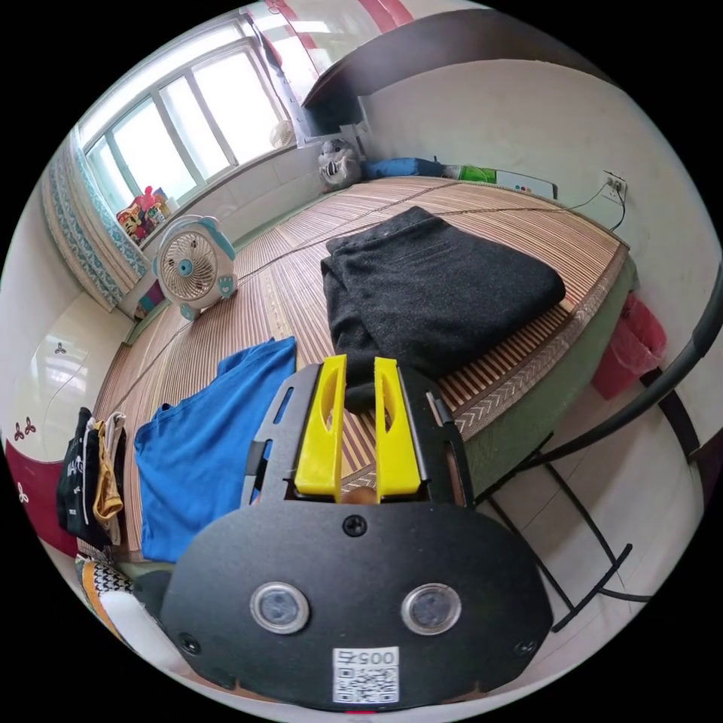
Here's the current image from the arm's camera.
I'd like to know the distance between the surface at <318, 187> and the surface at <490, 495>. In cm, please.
roughly 191.0 centimeters
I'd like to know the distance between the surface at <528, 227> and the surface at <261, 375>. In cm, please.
roughly 63.0 centimeters
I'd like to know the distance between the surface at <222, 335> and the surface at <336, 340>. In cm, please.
roughly 34.3 centimeters
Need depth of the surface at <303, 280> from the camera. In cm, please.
roughly 43.5 centimeters
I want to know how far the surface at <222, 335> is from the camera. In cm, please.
roughly 43.5 centimeters
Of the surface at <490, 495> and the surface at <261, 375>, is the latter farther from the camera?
no
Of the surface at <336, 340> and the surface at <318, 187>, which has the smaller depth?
the surface at <336, 340>
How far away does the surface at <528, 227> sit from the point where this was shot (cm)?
roughly 33.2 centimeters
